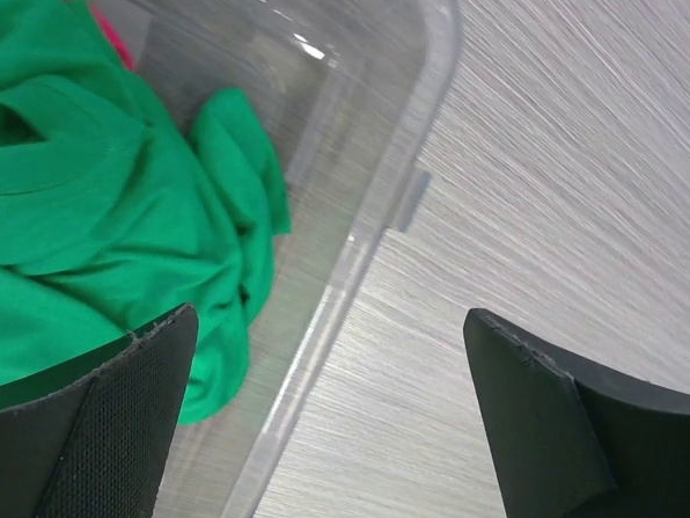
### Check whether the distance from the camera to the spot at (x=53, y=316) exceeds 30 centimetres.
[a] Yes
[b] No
b

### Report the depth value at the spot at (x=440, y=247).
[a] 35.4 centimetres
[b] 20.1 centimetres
a

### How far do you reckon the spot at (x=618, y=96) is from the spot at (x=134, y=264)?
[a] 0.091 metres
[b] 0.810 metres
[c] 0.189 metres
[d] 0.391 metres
d

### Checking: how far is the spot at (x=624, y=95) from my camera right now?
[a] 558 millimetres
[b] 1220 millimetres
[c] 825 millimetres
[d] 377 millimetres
d

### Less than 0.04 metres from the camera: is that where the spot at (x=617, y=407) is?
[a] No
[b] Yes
a

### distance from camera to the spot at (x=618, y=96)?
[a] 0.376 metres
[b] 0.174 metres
a

